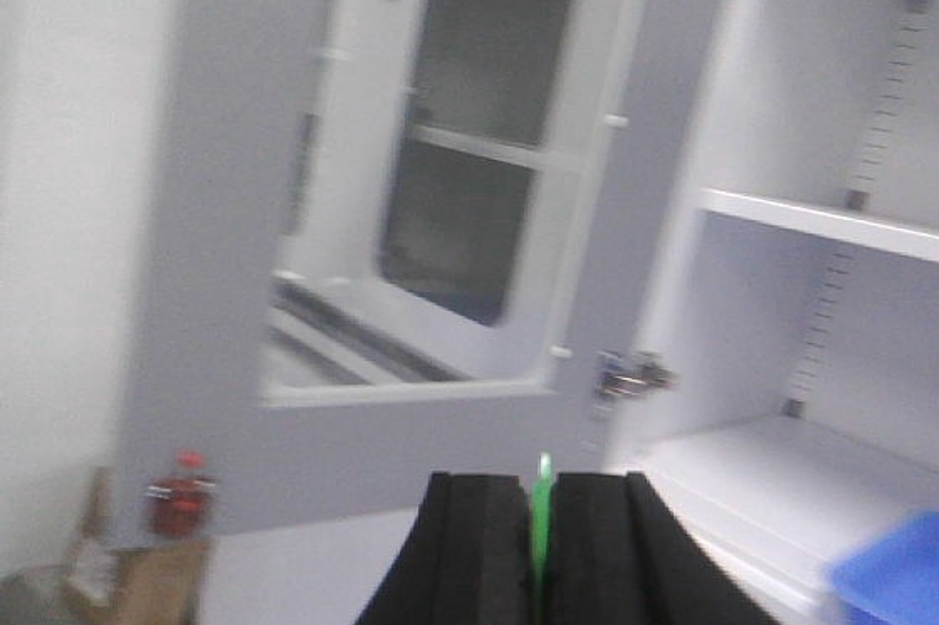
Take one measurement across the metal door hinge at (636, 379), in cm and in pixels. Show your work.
Actual size: about 3.9 cm
Opposite edges: (636, 396), (637, 353)
Apparent size = sqrt((637 - 636)^2 + (396 - 353)^2) = 43 px
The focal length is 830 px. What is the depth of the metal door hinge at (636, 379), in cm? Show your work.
Depth = focal length * actual size / apparent size = 830 * 3.9 / 43 = 75.3 cm
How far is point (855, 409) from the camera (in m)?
1.00
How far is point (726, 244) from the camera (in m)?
0.84
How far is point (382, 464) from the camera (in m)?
0.59
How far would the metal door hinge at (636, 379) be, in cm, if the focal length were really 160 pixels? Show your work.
Depth = focal length * actual size / apparent size = 160 * 3.9 / 43 = 14.5 cm
